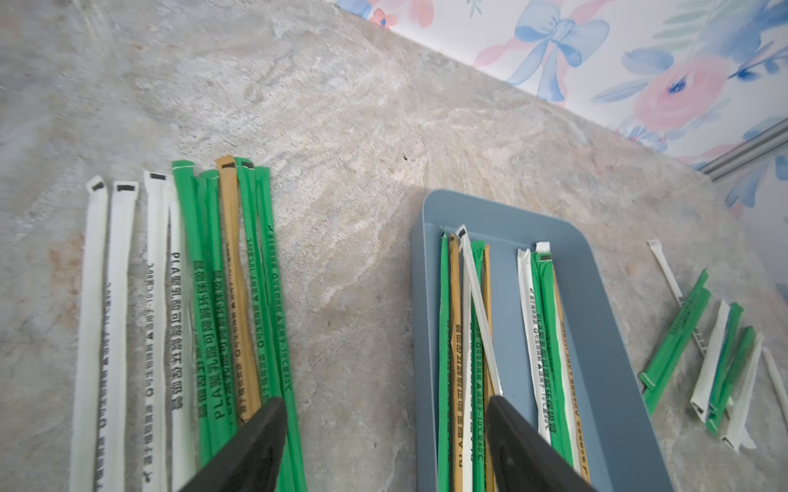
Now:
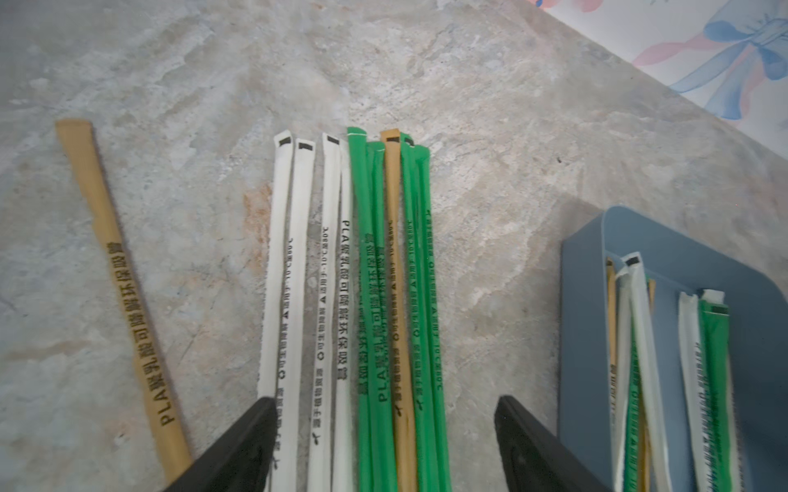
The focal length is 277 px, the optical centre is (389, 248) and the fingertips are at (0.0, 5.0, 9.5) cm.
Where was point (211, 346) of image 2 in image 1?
[11, 417]
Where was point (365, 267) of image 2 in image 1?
[196, 294]
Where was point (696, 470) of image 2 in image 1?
[535, 393]
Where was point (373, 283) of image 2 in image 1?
[204, 307]
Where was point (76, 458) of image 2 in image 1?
out of view
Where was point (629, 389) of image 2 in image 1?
[472, 341]
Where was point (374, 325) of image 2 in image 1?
[206, 348]
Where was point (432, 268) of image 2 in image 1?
[276, 279]
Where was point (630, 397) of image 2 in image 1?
[473, 348]
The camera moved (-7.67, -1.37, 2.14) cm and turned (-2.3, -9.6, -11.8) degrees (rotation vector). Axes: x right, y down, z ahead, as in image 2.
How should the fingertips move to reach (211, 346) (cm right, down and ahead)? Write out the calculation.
In image 1: (11, 417)
Lens distortion: small
With the camera's turn undone = (11, 417) rotated by (2.3, 9.6, 11.8) degrees = (106, 313)
Shift in x = 106 - 211 = -105 px
Pixels from centre = 106 - 389 = -283 px
Depth = (focal length × move right - pixels from centre × move ahead) / shift = (277 × (-7.67) - (-283) × 2.14) / (-105) = (-2124.59 - (-605.62)) / (-105) = -1518.97 / (-105) = 14.5 cm
Right of the camera ≈ -9.4 cm
Down from the camera ≈ 4.8 cm
Offset = (right, down, depth) - fingertips = (-9.4, 4.8, 14.5) - (0.0, 5.0, 9.5) = (-9.4, -0.2, 5.0) cm
Would the fingertips close on that exact spot? no
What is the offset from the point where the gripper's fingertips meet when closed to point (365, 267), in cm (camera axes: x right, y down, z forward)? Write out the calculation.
In image 1: (196, 294)
Lens distortion: small
With the camera's turn undone = (196, 294) rotated by (2.3, 9.6, 11.8) degrees = (255, 247)
Shift in x = 255 - 365 = -110 px
Pixels from centre = 255 - 389 = -134 px
Depth = (focal length × move right - pixels from centre × move ahead) / shift = (277 × (-7.67) - (-134) × 2.14) / (-110) = (-2124.59 - (-286.76)) / (-110) = -1837.83 / (-110) = 16.7 cm
Right of the camera = (x - centre x) × depth / focal length = (365 - 389) × 16.7 / 277 = -1.4 cm
Down from the camera = (y - centre y) × depth / focal length = (267 - 248) × 16.7 / 277 = 1.1 cm
Offset = (right, down, depth) - fingertips = (-1.4, 1.1, 16.7) - (0.0, 5.0, 9.5) = (-1.4, -3.9, 7.2) cm
Would the fingertips close on that exact spot? no
